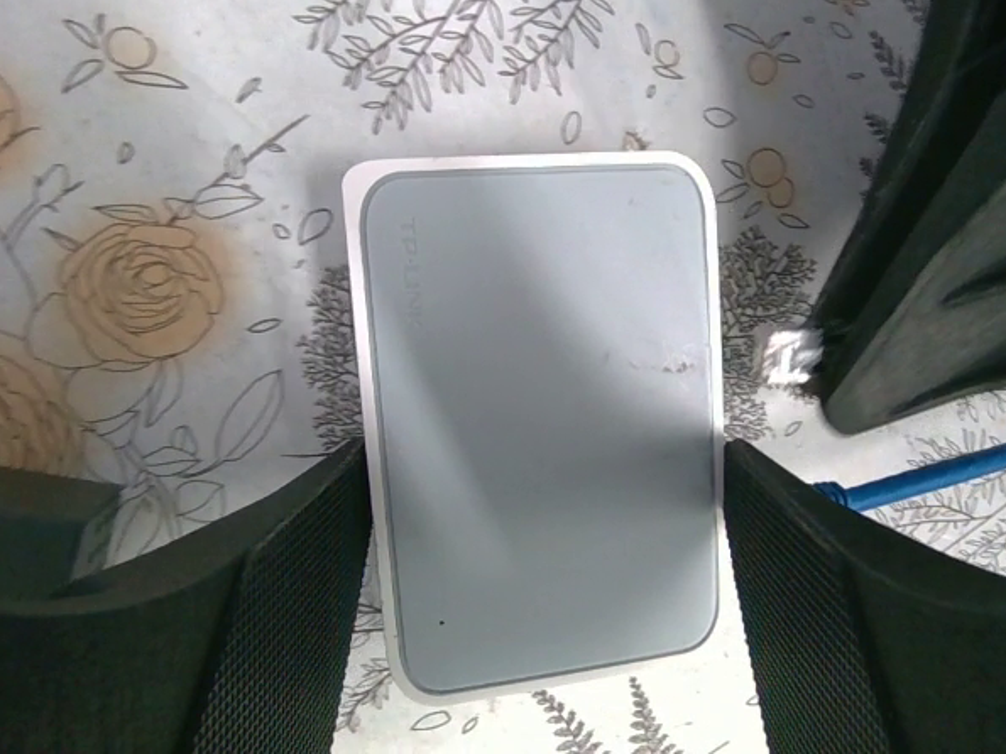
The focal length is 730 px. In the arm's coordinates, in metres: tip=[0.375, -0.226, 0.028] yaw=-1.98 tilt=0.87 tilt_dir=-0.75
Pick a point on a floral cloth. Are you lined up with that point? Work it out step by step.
Floral cloth: at (120, 103)
Where the gripper would land if it went straight down: (554, 447)
Error right in the picture ≈ -0.078 m
Error up in the picture ≈ 0.066 m
Picture right, in the arm's axes = (cos(yaw), sin(yaw)) = (cos(-1.98), sin(-1.98)) = (-0.398, -0.917)
Picture up, in the arm's axes = (-sin(yaw), cos(yaw)) = (0.917, -0.398)
Move = error right × picture right + error up × picture up = -0.078 × (-0.398, -0.917) + 0.066 × (0.917, -0.398) = (0.092, 0.045) m
Goal = tip + move = (0.375, -0.226) + (0.092, 0.045) = (0.467, -0.181) m
Length of the move = √(0.092² + 0.045²) = 0.102 m
Lined up (within 0.02 m)? 0.102 ≥ 0.02, so no
